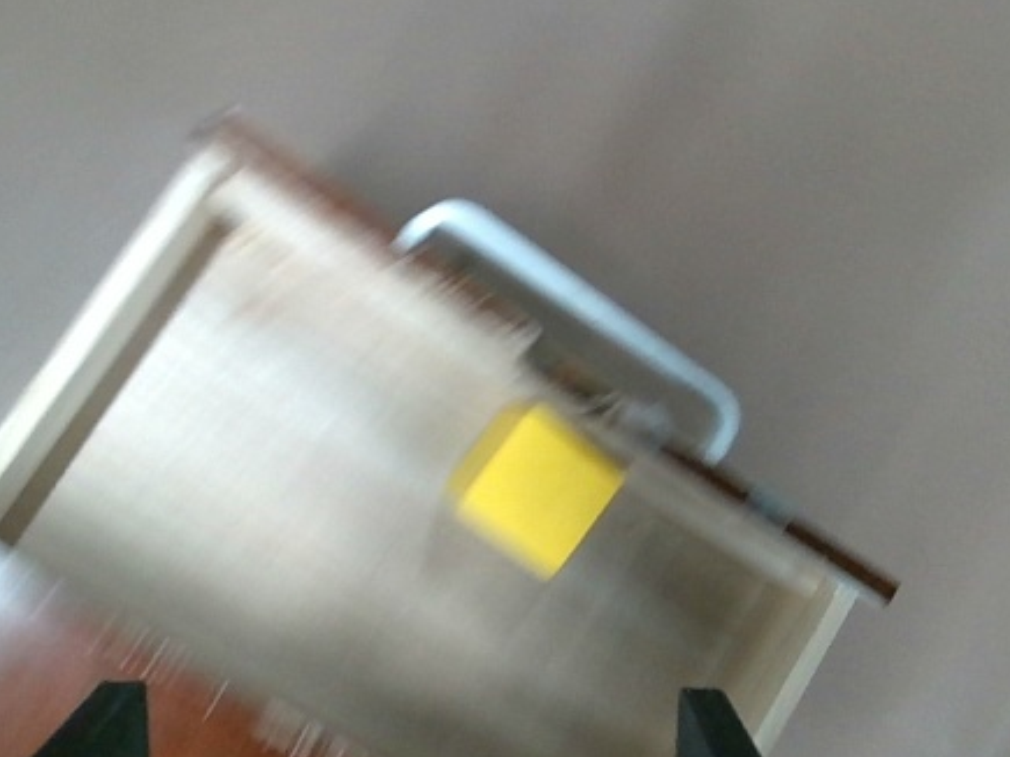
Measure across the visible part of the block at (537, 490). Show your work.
True span ≈ 5.9 cm
Endpoints: (476, 444), (590, 529)
Span in pixels = √((590 − 476)² + (529 − 444)²) = 142 px
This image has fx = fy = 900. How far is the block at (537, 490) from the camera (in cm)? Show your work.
Depth = focal length × true span / span in pixels = 900 × 5.9 / 142 = 37.4 cm
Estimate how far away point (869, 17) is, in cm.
55.2
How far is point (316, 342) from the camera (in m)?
0.390
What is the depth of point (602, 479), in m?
0.370
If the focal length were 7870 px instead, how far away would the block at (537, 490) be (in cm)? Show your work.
Depth = focal length × true span / span in pixels = 7870 × 5.9 / 142 = 327.0 cm
